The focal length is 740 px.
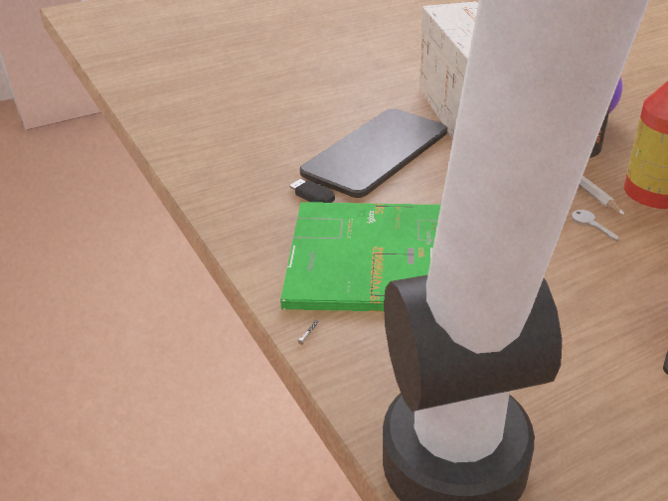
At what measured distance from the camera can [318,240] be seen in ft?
1.984

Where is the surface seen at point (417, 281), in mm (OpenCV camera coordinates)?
(41, 15, 359)

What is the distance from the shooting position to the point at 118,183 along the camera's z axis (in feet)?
7.309

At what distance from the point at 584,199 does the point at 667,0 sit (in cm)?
58.2

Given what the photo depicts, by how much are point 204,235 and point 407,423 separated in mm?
284

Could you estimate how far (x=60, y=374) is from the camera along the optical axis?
1616mm

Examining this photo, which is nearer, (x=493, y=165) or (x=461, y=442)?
(x=493, y=165)

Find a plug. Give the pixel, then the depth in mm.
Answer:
(312, 192), 663 mm

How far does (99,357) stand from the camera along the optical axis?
1652mm

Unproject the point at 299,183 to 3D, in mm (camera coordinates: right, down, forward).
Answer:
(-31, -61, 679)

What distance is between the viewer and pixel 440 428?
0.385 meters

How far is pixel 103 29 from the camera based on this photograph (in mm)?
1020

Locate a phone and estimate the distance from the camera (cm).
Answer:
(373,152), 71.7 cm

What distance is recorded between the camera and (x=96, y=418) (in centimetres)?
151.3

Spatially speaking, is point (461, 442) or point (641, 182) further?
point (641, 182)

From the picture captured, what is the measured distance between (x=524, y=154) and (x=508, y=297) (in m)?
0.082

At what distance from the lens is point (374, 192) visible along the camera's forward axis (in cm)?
67.5

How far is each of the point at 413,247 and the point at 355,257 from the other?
0.158 feet
